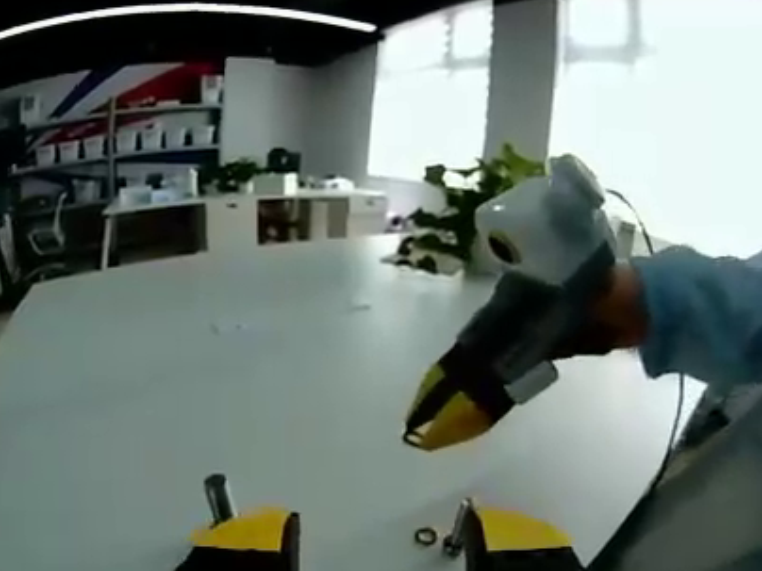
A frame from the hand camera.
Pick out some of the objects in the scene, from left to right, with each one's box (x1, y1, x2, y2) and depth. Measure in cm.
white storage bin: [140, 126, 164, 151]; 402.7 cm
green potted plant: [198, 158, 266, 196]; 317.0 cm
white storage bin: [200, 75, 223, 106]; 424.8 cm
metal bolt: [204, 473, 236, 526]; 25.6 cm
white cabinet: [204, 196, 258, 253]; 282.0 cm
white cabinet: [347, 194, 387, 237]; 338.0 cm
green potted plant: [389, 143, 547, 273]; 96.4 cm

